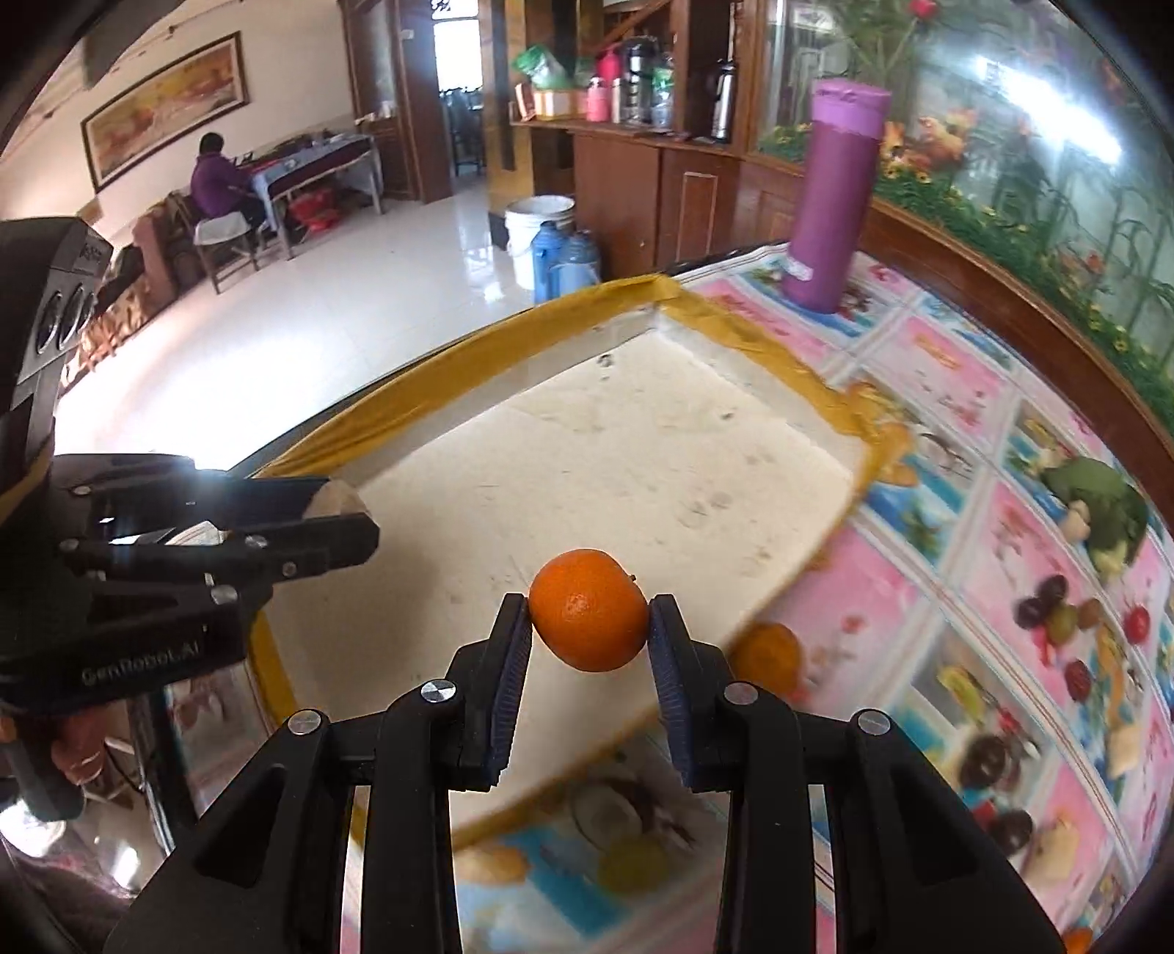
How wide must the gripper open to fit around the orange near (x=588, y=610)?
=> I'd put it at 3 cm.
which is nearer, the purple flask or the orange near (x=588, y=610)
=> Looks like the orange.
Estimate the real-world distance between the orange near (x=588, y=610) and the purple flask near (x=837, y=223).
=> I get 37 cm.
